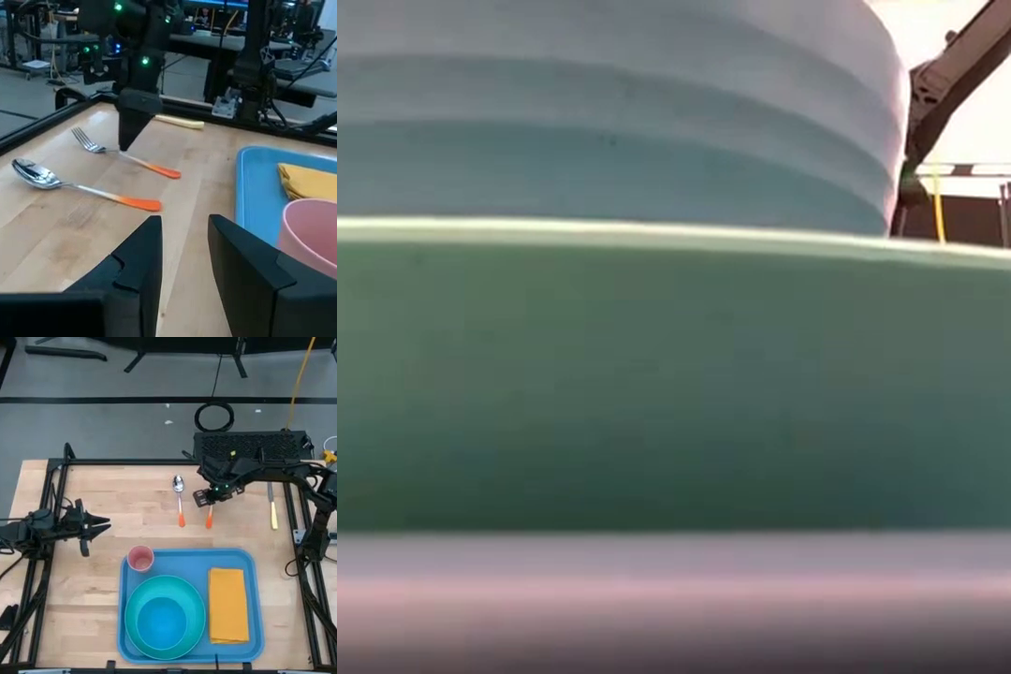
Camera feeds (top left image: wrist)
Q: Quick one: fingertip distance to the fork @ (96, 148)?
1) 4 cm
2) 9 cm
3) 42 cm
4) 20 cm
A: 3
